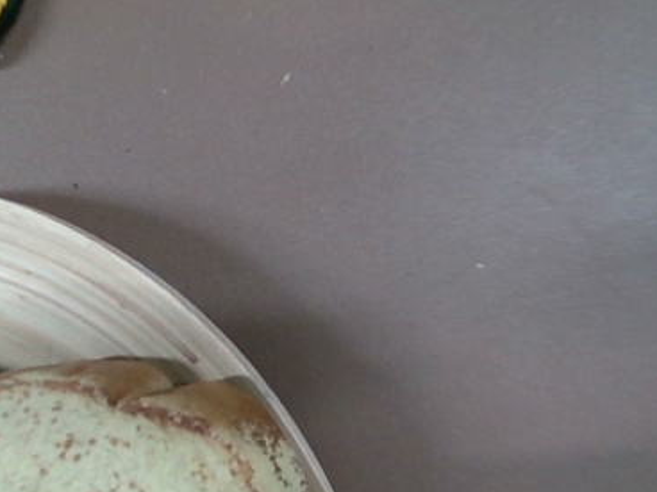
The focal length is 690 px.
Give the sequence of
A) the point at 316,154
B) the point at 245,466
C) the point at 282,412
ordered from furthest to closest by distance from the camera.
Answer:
the point at 316,154 > the point at 282,412 > the point at 245,466

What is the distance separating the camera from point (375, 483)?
0.21 m

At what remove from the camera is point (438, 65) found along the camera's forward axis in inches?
8.56

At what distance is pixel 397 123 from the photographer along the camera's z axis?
217mm

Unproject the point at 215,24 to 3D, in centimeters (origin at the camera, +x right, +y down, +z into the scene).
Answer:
(-3.5, -6.9, 22.1)

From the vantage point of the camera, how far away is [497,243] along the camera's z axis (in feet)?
0.70

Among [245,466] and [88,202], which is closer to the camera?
[245,466]

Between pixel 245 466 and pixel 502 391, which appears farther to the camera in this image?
pixel 502 391

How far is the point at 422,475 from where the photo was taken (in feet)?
0.69

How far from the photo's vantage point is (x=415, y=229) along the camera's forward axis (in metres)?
0.21

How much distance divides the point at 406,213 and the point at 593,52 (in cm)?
7.4

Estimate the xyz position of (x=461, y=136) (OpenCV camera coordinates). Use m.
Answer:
(0.040, -0.033, 0.216)

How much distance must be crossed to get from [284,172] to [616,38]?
10.8 cm

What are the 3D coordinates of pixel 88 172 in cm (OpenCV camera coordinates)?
(-7.6, -2.3, 22.1)

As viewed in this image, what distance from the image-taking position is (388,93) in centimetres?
21.8

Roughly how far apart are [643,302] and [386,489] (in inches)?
3.84

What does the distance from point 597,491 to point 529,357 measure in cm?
4.7

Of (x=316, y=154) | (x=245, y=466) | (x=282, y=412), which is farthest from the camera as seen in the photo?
(x=316, y=154)

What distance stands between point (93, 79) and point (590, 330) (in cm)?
17.3

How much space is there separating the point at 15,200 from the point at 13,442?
0.08 metres

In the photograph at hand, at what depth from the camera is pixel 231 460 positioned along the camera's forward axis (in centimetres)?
15.6

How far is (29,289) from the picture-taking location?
0.18 m
